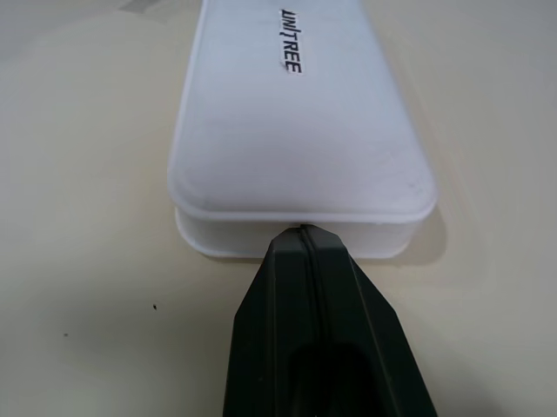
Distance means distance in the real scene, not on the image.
The direct distance between pixel (330, 122) and pixel (198, 265) works out to 2.4 inches.
Pixel (198, 265) sits 4.3 inches from the camera.
Of pixel (378, 192) and pixel (304, 53), the one farther from the camera is pixel (304, 53).
